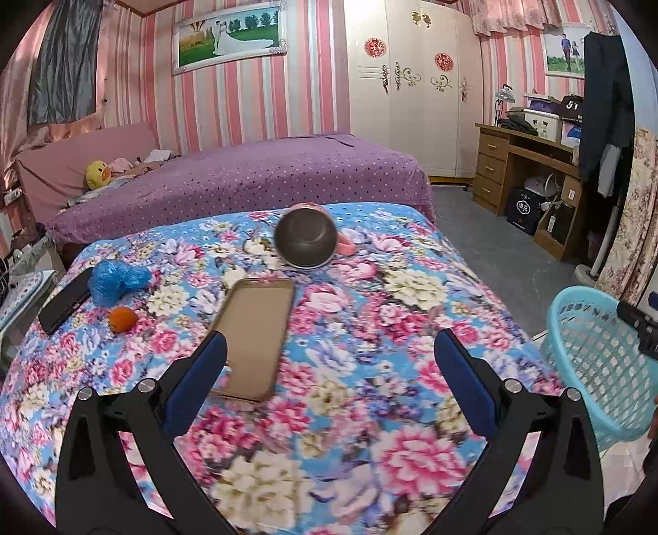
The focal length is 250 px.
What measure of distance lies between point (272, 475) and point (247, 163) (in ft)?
3.796

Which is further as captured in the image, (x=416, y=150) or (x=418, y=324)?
(x=416, y=150)

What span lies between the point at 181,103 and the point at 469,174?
3.377 metres

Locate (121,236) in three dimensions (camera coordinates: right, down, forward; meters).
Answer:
(-0.960, -0.121, 0.887)

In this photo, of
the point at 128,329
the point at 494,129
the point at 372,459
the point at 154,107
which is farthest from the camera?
the point at 154,107

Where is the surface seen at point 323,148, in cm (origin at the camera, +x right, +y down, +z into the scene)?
(-3.1, -61.9, 129.6)

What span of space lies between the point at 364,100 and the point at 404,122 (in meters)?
0.452

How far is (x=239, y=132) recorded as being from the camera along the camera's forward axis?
8.082 feet

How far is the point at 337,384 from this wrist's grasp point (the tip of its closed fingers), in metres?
0.077

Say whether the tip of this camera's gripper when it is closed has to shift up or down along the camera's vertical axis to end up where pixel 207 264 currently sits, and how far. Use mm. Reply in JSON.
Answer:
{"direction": "up", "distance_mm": 32}

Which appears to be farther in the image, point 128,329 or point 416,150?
point 416,150

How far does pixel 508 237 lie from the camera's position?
56.56 inches

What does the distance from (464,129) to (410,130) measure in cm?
68.0

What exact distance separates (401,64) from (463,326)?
255.4cm

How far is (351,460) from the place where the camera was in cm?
12.8

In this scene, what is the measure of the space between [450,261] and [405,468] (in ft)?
0.849

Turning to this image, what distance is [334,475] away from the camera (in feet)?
0.388

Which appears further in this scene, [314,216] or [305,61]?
[305,61]

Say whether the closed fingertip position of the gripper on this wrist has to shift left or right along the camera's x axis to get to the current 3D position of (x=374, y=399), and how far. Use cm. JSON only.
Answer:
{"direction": "right", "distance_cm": 3.3}

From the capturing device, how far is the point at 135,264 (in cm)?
32.8

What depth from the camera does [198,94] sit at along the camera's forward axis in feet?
6.919

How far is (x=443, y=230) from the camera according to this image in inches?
60.68

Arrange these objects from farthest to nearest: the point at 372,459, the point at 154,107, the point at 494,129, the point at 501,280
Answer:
the point at 154,107
the point at 494,129
the point at 501,280
the point at 372,459

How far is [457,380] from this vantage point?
8.2 centimetres

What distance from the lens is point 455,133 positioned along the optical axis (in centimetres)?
220.6

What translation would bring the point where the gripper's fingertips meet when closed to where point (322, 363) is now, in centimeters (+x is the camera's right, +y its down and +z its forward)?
(-0.5, 4.9, 6.8)

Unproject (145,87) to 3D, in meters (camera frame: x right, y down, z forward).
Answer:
(-2.158, -2.059, 1.856)
